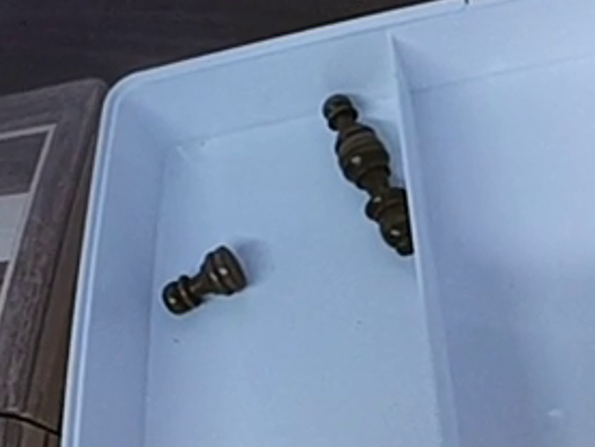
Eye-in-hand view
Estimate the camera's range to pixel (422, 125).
0.255 m.
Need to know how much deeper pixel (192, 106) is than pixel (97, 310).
0.048 m.
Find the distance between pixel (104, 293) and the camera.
0.229 m.
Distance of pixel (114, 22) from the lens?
0.354 m.
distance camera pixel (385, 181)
0.243 m.
